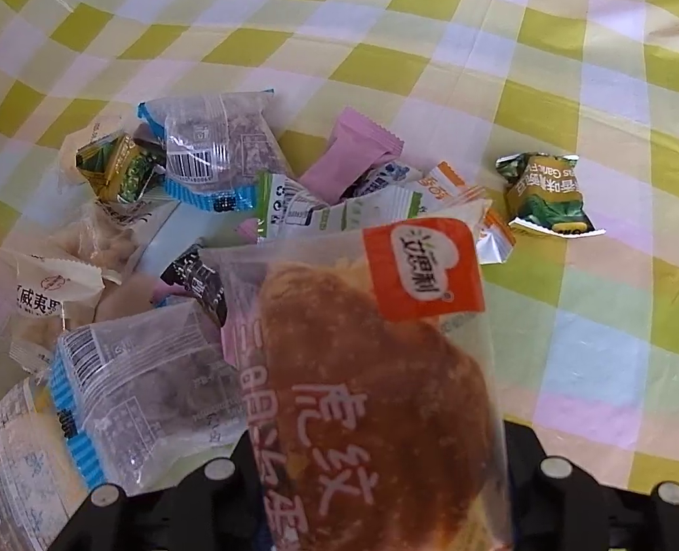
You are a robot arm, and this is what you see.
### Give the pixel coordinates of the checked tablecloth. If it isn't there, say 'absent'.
(621, 92)

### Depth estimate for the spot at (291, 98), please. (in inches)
about 9.6in

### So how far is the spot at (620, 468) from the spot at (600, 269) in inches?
about 4.0in

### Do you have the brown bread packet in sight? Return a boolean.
true

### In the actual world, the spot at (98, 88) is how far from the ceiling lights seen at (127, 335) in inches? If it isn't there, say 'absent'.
absent

